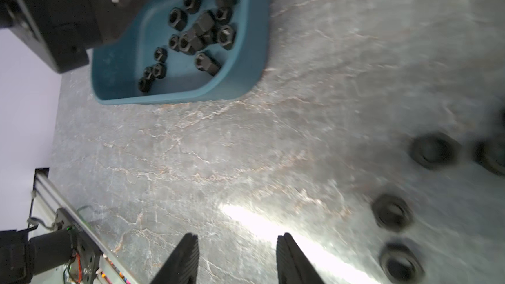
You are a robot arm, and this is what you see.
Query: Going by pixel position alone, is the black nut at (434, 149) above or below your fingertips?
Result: In the photo, the black nut at (434, 149) is above the fingertips.
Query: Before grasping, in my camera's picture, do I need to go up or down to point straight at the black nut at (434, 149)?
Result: Head up to aim at the black nut at (434, 149).
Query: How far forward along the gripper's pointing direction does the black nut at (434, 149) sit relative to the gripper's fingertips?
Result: Something like 0.044 metres.
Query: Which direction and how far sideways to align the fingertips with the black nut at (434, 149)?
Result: 0.124 metres to the right, approximately.
